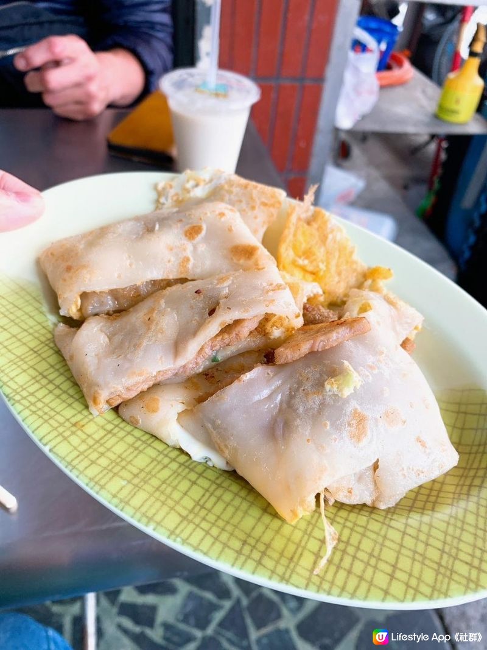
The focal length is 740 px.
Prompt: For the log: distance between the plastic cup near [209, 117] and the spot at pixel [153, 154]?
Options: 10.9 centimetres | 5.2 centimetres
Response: 10.9 centimetres

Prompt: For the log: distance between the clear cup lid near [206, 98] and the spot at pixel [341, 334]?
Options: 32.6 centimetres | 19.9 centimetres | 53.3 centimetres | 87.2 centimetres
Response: 32.6 centimetres

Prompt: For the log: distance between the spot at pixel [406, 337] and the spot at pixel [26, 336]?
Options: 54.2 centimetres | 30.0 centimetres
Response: 30.0 centimetres

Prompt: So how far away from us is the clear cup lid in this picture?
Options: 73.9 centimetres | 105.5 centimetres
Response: 73.9 centimetres

